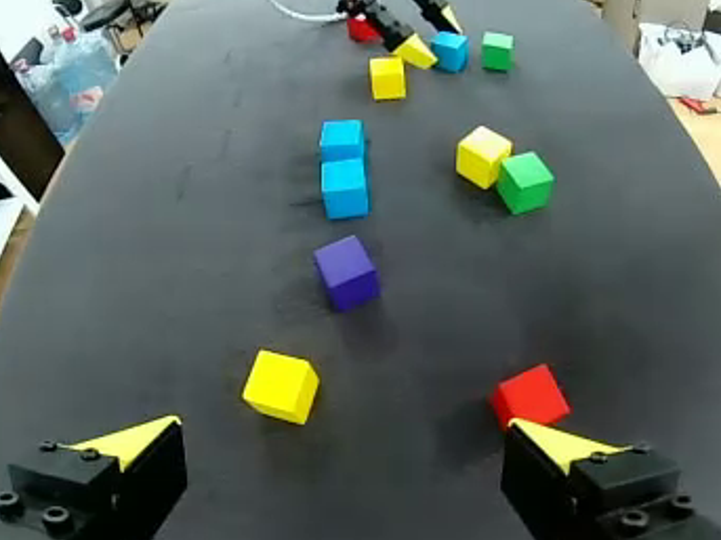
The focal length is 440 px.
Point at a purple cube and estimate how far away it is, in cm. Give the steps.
Location: (347, 270)
Opposite edges: (335, 241), (361, 303)
Apparent size = √((361 - 335)² + (303 - 241)²) = 67 px
Physical size ≈ 4.2 cm
Depth = focal length · physical size / apparent size = 440 · 4.2 / 67 = 27.6 cm
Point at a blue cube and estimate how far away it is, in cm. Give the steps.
Location: (343, 175)
Opposite edges: (341, 160), (347, 216)
Apparent size = √((347 - 341)² + (216 - 160)²) = 56 px
Physical size ≈ 4.1 cm
Depth = focal length · physical size / apparent size = 440 · 4.1 / 56 = 32.2 cm
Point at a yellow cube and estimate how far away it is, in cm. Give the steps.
Location: (282, 385)
Opposite edges: (272, 414), (291, 358)
Apparent size = √((291 - 272)² + (414 - 358)²) = 59 px
Physical size ≈ 3.2 cm
Depth = focal length · physical size / apparent size = 440 · 3.2 / 59 = 23.9 cm
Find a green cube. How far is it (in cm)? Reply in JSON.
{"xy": [524, 185], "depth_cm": 28.4}
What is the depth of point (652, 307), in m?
0.250
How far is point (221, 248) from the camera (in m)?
0.326
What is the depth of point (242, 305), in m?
0.296
